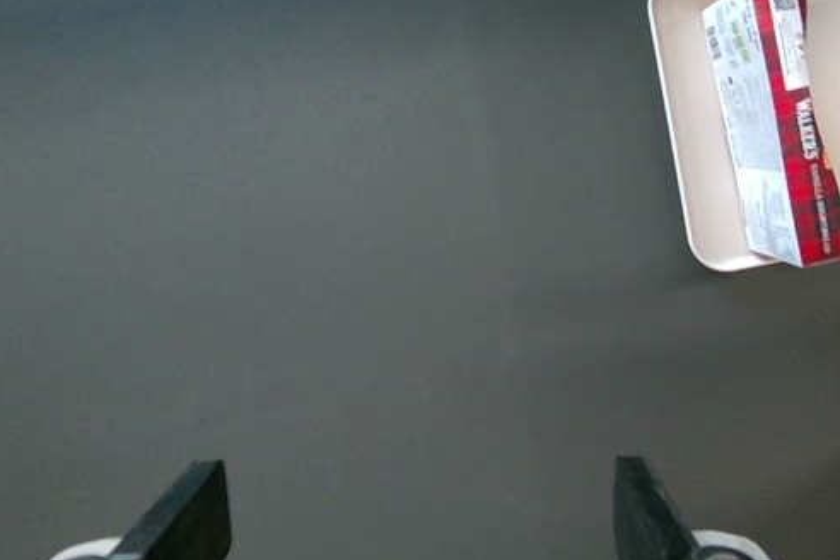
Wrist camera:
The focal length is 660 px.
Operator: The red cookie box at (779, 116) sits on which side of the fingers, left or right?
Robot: Right
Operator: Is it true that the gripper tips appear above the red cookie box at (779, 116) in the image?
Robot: No
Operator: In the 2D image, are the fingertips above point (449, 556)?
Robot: Yes
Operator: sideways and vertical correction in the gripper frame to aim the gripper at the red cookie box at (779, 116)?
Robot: Right 9.4 inches / up 3.7 inches
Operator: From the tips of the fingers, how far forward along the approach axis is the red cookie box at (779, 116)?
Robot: 12.8 inches
